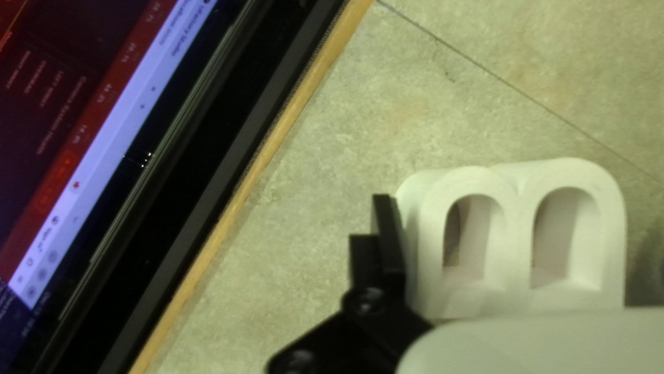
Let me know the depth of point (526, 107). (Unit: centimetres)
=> 19.0
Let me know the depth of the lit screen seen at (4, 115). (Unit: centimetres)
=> 18.7
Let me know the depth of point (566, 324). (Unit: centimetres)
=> 8.0
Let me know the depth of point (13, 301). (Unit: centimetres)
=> 16.3
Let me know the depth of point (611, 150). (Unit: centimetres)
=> 19.4
